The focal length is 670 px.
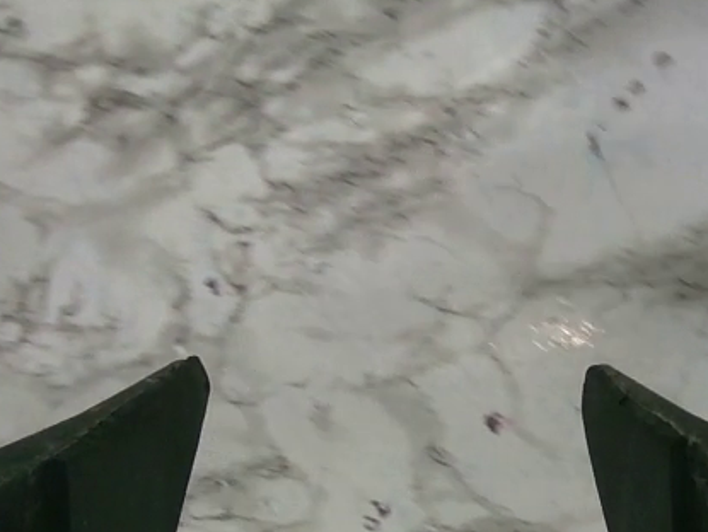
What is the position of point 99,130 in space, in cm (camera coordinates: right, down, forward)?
(-12.8, -6.8, 35.3)

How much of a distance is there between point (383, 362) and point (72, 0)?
0.232m

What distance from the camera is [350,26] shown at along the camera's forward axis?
273mm

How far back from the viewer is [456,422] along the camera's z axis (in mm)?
288

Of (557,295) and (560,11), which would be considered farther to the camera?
(557,295)

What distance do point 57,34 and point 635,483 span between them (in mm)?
349

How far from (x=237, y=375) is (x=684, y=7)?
25.5 centimetres

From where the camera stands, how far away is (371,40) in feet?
0.884

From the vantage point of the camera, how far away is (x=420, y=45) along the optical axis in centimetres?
26.0

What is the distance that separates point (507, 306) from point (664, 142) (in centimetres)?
8.5

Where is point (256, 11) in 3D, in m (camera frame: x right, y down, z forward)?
(-0.041, -0.108, 0.292)

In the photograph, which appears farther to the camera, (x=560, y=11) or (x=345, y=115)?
(x=345, y=115)

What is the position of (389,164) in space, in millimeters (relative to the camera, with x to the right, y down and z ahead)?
(15, -42, 277)

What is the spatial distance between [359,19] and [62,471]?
0.724 feet

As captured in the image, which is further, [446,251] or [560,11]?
[446,251]

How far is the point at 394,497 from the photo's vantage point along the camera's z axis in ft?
1.028

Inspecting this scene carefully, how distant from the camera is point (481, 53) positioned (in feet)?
0.818

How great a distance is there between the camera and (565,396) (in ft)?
0.857

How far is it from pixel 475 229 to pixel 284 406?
0.137 m

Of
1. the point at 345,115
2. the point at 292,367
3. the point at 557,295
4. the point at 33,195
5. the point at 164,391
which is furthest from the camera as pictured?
the point at 33,195

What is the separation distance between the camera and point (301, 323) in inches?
12.50

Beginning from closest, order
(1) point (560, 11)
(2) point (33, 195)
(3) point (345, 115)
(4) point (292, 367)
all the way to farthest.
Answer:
(1) point (560, 11)
(3) point (345, 115)
(4) point (292, 367)
(2) point (33, 195)

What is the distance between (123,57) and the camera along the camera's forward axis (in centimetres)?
33.4
